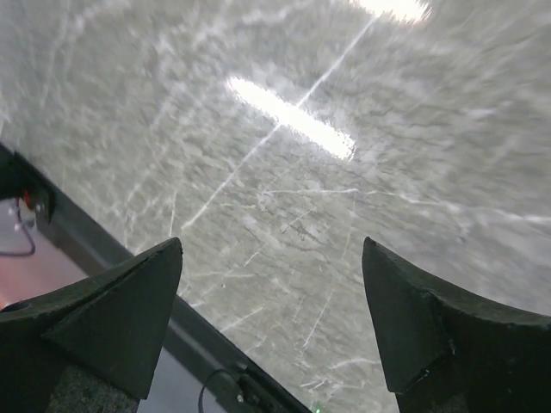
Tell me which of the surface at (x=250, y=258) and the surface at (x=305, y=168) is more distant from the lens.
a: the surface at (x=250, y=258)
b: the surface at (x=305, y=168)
a
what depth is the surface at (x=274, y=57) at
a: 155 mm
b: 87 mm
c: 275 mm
c
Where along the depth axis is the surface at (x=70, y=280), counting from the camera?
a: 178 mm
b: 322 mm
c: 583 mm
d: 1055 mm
c
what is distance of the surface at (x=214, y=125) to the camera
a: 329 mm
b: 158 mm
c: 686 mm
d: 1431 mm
a
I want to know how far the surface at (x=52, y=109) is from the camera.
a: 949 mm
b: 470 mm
b
